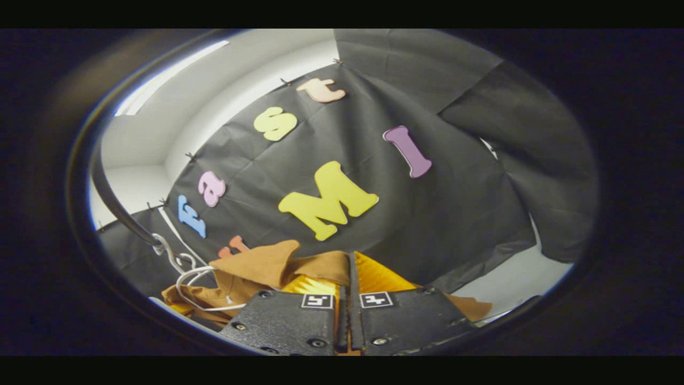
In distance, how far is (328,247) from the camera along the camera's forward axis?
0.652m

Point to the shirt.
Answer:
[266, 267]

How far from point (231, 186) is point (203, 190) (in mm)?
173

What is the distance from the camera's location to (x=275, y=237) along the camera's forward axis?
2.068ft

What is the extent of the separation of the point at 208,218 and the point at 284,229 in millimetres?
386

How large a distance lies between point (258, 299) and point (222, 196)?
2.489 ft

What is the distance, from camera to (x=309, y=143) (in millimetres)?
649

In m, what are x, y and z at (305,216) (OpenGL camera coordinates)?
(-0.145, -0.087, -0.649)

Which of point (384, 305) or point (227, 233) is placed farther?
point (227, 233)

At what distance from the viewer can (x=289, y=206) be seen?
0.648 m

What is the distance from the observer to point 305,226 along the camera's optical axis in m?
0.653

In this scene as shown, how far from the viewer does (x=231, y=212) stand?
2.043 ft

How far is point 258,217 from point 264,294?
64.1cm

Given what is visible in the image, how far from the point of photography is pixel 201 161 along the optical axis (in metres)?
0.631

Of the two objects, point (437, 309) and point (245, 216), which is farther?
point (245, 216)

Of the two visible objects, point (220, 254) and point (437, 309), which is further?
point (220, 254)

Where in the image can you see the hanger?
[187,283]

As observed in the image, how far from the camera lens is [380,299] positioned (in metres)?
0.067

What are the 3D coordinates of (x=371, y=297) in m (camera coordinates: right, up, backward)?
(0.014, -0.057, -0.070)
